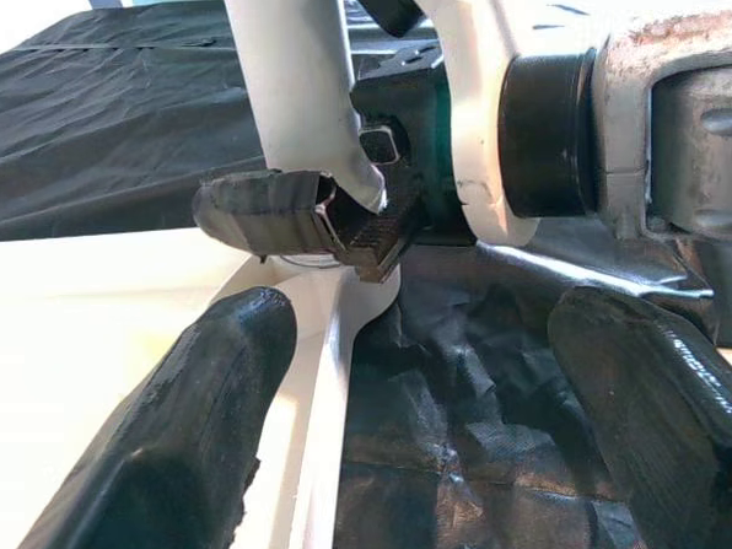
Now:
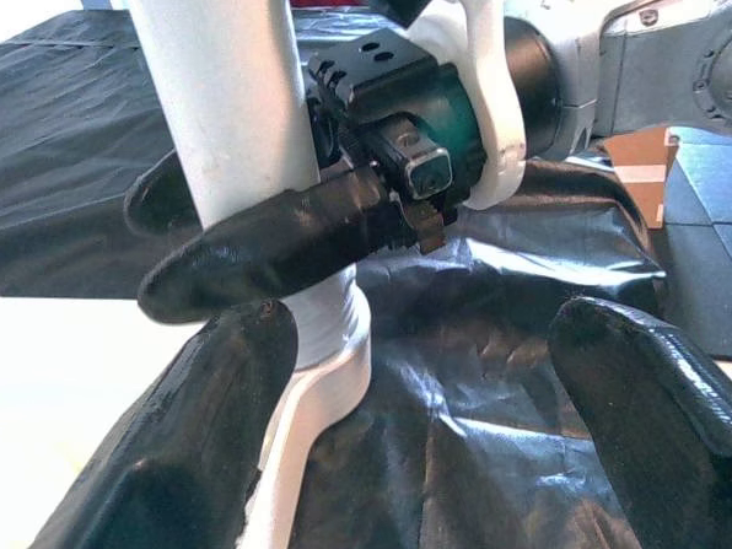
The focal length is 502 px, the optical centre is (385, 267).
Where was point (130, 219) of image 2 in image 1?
moved
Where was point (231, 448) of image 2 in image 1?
on the gripper
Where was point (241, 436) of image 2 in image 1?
on the gripper
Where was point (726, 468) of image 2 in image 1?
on the gripper
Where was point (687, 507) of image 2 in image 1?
on the gripper
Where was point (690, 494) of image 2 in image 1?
on the gripper
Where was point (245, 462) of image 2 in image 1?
on the gripper
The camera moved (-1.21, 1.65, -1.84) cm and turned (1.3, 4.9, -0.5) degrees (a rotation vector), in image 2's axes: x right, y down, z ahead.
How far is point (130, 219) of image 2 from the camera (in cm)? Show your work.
In image 1: it moved, so can't triangulate
Estimated depth: about 15.6 cm
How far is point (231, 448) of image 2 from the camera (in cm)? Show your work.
In image 1: it moves with the camera, so can't triangulate
Estimated depth: about 7.2 cm
